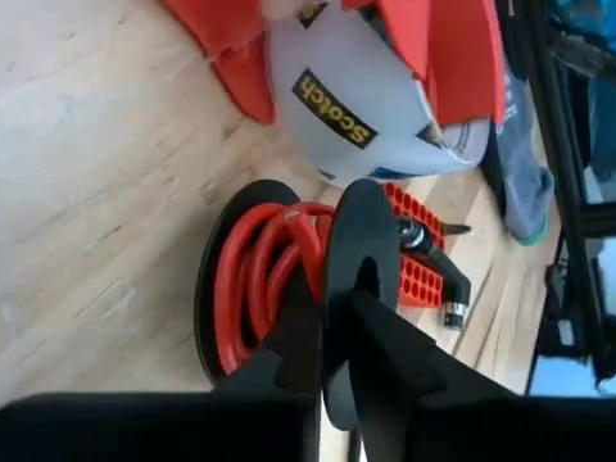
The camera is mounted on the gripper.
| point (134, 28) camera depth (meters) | 0.11 |
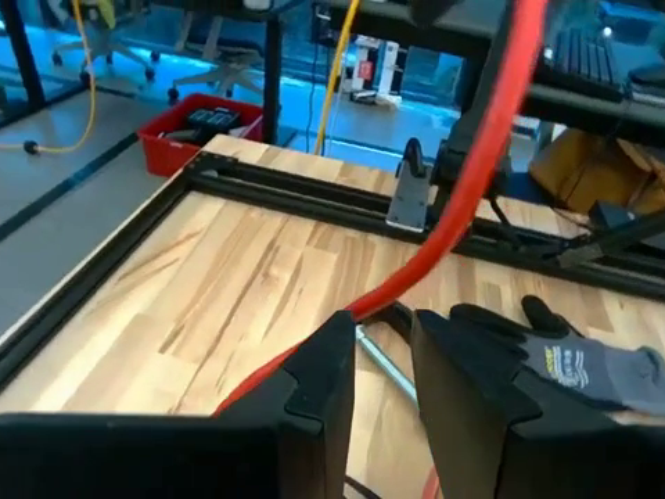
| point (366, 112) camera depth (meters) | 3.06 |
